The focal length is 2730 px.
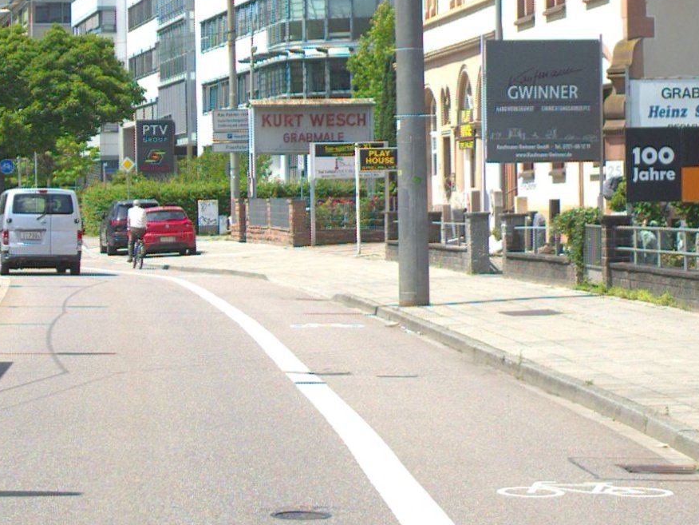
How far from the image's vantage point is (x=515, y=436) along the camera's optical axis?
56.5ft

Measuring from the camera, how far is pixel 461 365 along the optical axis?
24.5 meters

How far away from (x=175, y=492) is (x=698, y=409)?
515cm

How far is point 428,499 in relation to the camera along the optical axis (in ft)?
45.3

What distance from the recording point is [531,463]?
1566 centimetres

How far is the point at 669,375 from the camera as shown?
2115 cm

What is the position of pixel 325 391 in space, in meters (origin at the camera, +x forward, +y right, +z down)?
(21.00, -0.18, 0.98)

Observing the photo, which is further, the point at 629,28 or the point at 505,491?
the point at 629,28

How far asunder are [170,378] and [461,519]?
32.0 ft

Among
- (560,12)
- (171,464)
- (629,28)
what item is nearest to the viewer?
(171,464)

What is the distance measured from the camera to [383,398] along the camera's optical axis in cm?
2050

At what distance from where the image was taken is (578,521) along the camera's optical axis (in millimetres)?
12885

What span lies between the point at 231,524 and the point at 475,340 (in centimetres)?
1593

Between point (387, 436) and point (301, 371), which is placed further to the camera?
point (301, 371)

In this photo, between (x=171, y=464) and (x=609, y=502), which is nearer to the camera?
(x=609, y=502)

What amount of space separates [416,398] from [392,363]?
15.4 ft

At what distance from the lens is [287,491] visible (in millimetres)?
14055

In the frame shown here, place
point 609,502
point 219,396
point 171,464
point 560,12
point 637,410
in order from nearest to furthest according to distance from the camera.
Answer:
point 609,502 → point 171,464 → point 637,410 → point 219,396 → point 560,12

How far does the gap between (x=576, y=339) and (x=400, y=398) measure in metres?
6.04

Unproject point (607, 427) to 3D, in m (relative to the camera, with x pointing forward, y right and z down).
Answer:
(17.81, 1.67, 1.06)

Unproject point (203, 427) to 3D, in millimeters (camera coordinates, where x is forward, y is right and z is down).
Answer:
(17760, -946, 1060)

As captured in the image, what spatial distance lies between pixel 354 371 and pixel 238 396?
3.12m

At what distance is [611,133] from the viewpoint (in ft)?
163
